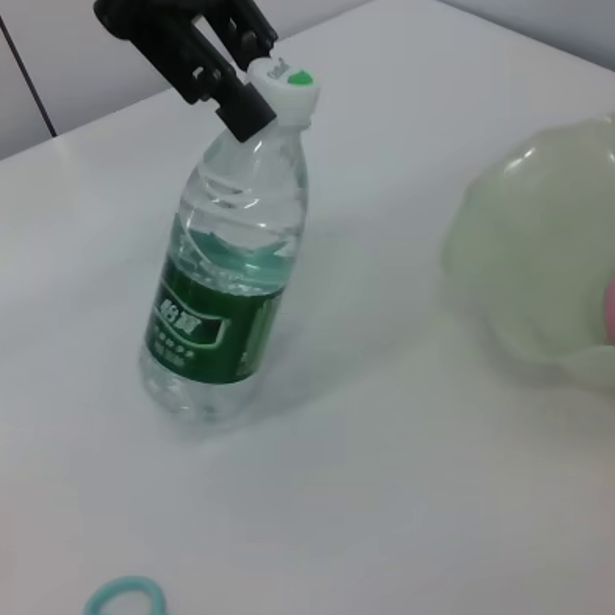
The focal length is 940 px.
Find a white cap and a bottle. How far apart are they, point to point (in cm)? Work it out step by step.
White cap: pixel (287, 88), depth ~ 38.8 cm
Bottle: pixel (241, 210), depth ~ 39.8 cm
Gap across the image ~ 5.3 cm
Depth gap = 39.8 - 38.8 = 1.0 cm
Straight-line distance = sqrt(gap across the image**2 + depth gap**2) = sqrt(5.3**2 + 1.0**2) = 5.4 cm
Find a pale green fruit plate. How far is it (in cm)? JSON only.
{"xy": [548, 224], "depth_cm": 50.1}
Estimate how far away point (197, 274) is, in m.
0.407
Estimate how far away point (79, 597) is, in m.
0.416
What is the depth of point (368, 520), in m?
0.408
